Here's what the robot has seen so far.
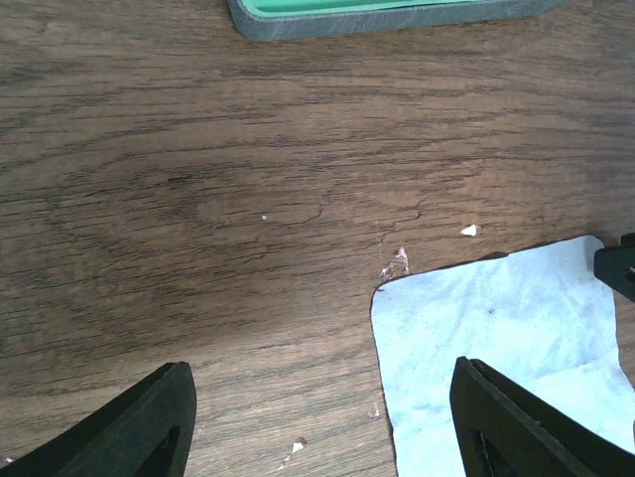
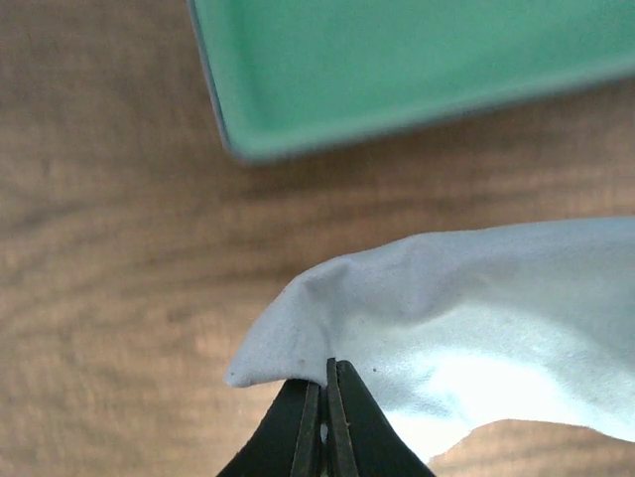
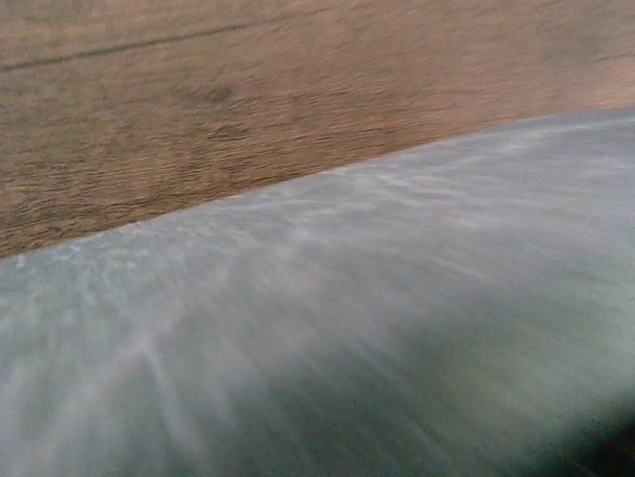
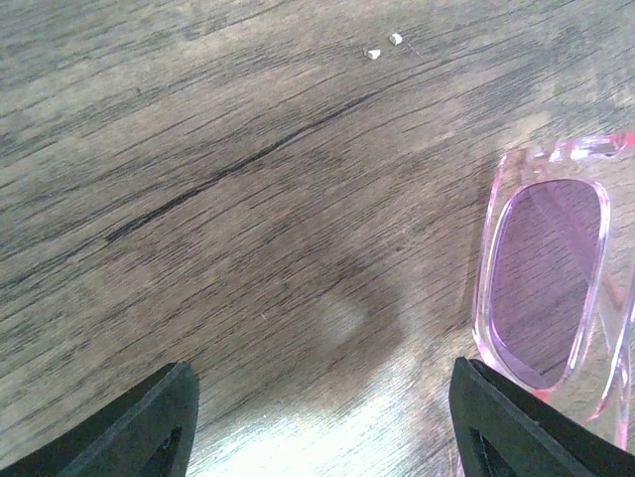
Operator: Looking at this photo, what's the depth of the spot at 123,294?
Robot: 3.6 in
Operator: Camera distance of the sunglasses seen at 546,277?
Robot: 5.0 in
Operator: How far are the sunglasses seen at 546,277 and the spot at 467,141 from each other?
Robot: 2.1 in
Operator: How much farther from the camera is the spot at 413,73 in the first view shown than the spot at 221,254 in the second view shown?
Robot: 1.5 in
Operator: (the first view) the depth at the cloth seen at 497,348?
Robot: 7.0 in
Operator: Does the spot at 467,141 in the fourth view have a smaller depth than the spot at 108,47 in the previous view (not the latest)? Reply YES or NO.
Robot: NO
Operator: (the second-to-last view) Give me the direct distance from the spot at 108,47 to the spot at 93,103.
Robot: 0.5 in
